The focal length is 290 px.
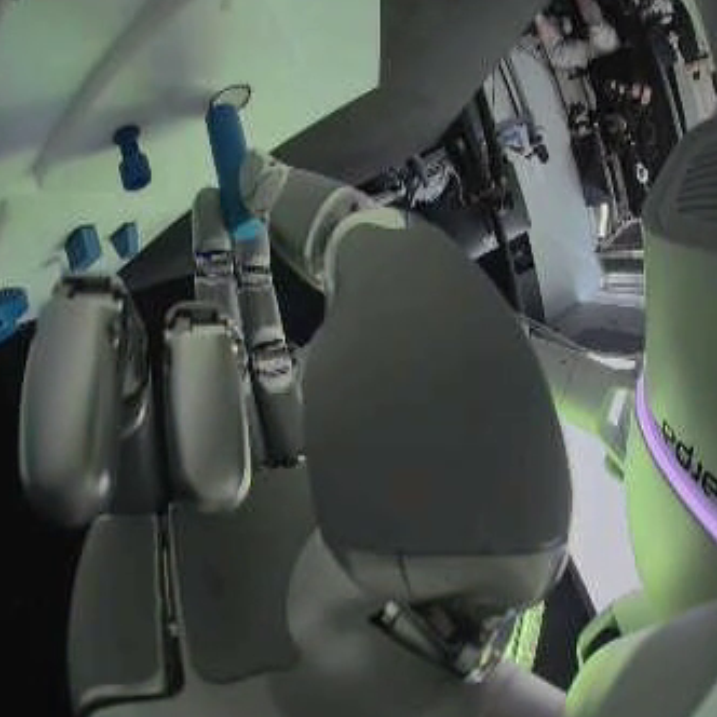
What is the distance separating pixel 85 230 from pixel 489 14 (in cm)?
29.8

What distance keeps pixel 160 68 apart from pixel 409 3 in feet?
0.424

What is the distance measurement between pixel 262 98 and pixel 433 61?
157 millimetres

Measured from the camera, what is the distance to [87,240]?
112 mm

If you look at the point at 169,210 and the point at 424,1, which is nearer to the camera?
the point at 424,1

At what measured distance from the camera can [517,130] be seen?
1.105 metres

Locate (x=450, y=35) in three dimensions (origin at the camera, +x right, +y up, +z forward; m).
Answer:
(0.076, 0.184, 0.153)

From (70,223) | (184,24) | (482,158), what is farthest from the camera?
(482,158)

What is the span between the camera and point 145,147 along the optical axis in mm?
94

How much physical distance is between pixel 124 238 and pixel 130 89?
0.118 metres

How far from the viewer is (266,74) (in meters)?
0.105

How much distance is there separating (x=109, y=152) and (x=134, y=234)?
0.091 m

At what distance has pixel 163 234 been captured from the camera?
231 mm

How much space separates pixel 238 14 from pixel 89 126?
2.60 inches

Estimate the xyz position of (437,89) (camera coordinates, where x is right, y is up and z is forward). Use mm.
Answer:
(94, 227, 253)

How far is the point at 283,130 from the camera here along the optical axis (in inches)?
6.96

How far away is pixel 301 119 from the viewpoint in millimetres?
175

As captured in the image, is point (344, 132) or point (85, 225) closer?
point (85, 225)

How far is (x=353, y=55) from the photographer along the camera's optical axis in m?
0.129

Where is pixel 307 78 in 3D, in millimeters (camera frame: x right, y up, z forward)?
(-25, 125, 129)

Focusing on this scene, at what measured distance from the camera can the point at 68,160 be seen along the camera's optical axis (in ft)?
0.215

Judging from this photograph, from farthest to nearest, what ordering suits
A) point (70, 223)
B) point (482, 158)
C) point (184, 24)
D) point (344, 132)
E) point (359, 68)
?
point (482, 158) > point (344, 132) > point (359, 68) > point (70, 223) > point (184, 24)

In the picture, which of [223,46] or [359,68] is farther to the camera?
[359,68]
